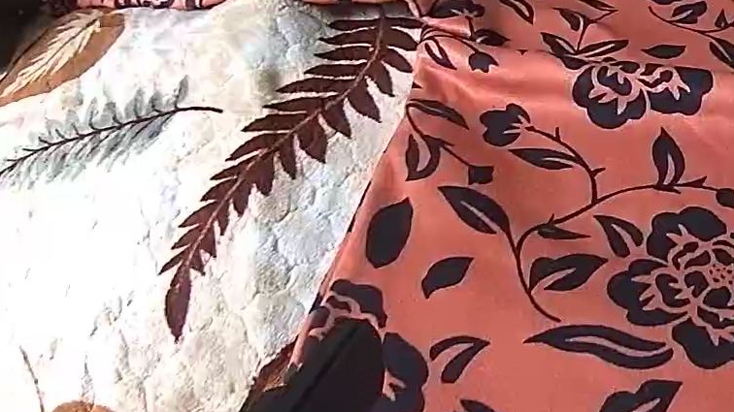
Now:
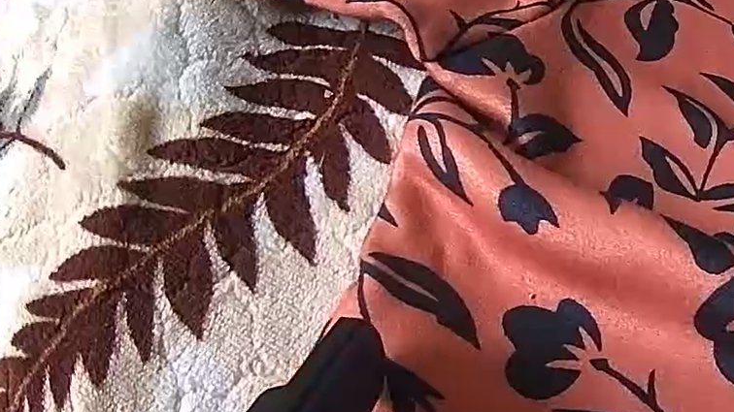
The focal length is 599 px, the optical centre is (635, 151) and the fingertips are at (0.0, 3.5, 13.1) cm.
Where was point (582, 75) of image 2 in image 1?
[505, 9]
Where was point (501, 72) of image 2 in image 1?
[461, 13]
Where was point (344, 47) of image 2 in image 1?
[374, 26]
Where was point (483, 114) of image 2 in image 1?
[456, 33]
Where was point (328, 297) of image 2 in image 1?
[390, 131]
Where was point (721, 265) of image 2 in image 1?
[578, 65]
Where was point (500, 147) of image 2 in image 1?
[466, 41]
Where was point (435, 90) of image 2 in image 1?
[429, 30]
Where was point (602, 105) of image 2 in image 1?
[518, 21]
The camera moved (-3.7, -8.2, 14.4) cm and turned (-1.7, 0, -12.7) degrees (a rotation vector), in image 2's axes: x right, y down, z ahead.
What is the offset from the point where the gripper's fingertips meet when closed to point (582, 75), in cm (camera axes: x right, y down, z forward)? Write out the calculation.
In image 1: (505, 9)
Lens distortion: too large to triangulate
Depth by eye ≈ 18.7 cm
Right of the camera = (x - centre x) · depth / focal length = (582 - 635) · 18.7 / 599 = -1.7 cm
Down from the camera = (y - centre y) · depth / focal length = (75 - 151) · 18.7 / 599 = -2.4 cm
Offset = (right, down, depth) - fingertips = (-1.7, -2.4, 18.7) - (0.0, 3.5, 13.1) = (-1.7, -5.9, 5.6) cm
Would the fingertips close on that exact spot? no
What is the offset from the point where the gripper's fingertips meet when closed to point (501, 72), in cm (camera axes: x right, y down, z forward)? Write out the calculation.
In image 1: (461, 13)
Lens distortion: too large to triangulate
Depth by eye ≈ 17.0 cm
Right of the camera = (x - centre x) · depth / focal length = (501 - 635) · 17.0 / 599 = -3.8 cm
Down from the camera = (y - centre y) · depth / focal length = (72 - 151) · 17.0 / 599 = -2.2 cm
Offset = (right, down, depth) - fingertips = (-3.8, -2.2, 17.0) - (0.0, 3.5, 13.1) = (-3.8, -5.7, 3.9) cm
Would the fingertips close on that exact spot? no
